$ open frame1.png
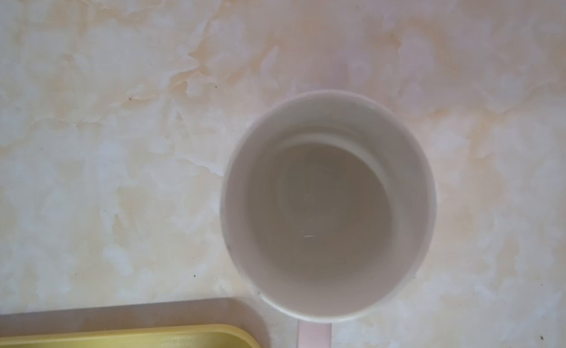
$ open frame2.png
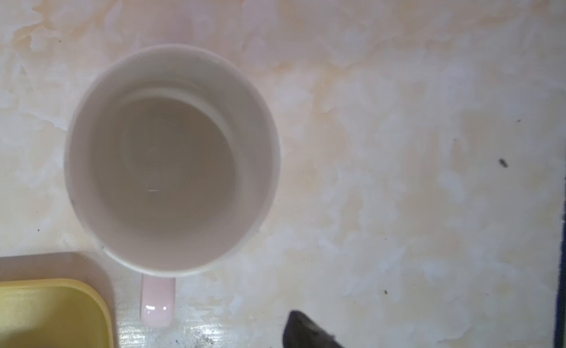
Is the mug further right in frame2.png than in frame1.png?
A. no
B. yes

A

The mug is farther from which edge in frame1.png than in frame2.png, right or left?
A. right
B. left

B

